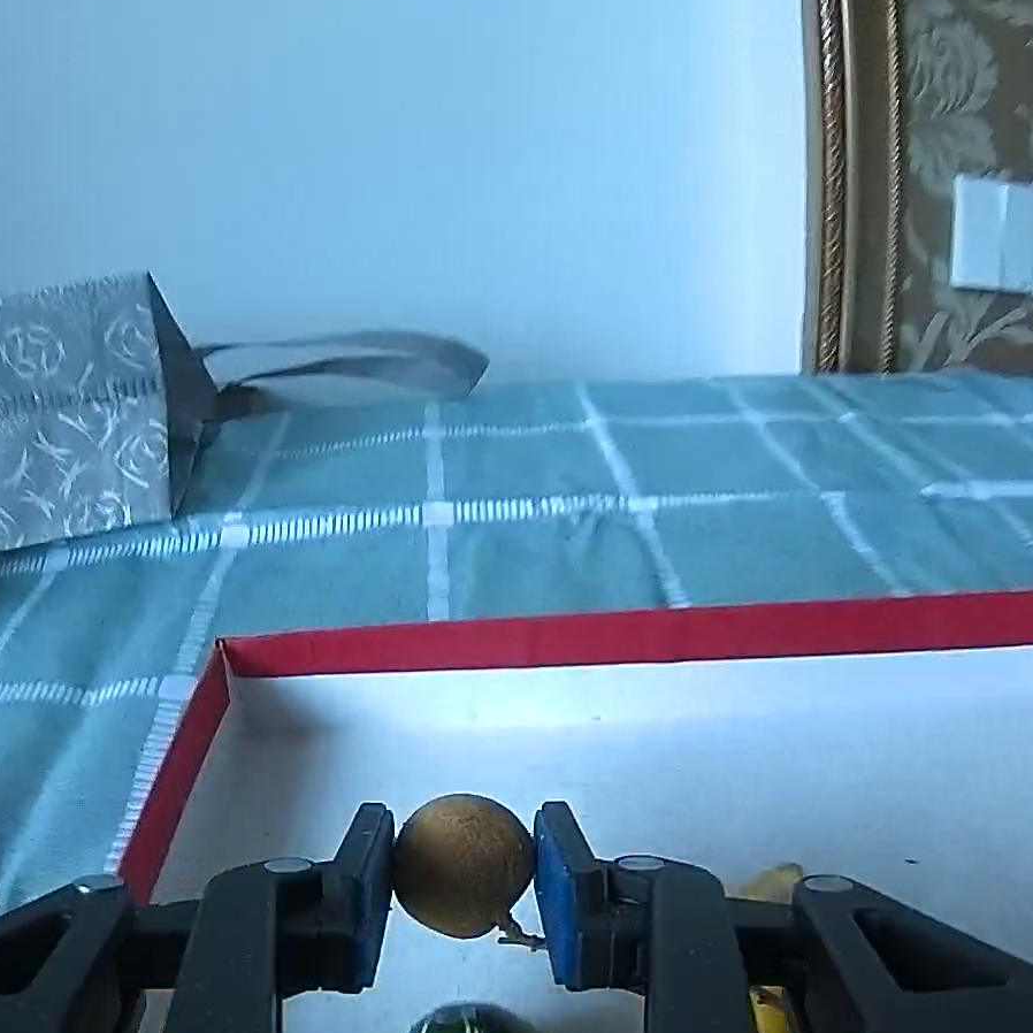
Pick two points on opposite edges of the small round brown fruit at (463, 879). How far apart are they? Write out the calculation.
Real size ~ 2.4 cm
Opposite edges: (463, 794), (463, 939)
Size in the image = 939 - 794 = 145 px
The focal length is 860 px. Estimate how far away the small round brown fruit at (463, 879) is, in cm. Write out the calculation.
Distance = focal length * real size / size in the image = 860 * 2.4 / 145 = 14.2 cm
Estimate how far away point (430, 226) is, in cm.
58.9
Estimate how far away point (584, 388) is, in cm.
50.4
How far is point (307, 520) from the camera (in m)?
0.38
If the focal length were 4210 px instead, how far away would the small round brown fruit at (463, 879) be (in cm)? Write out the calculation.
Distance = focal length * real size / size in the image = 4210 * 2.4 / 145 = 69.7 cm
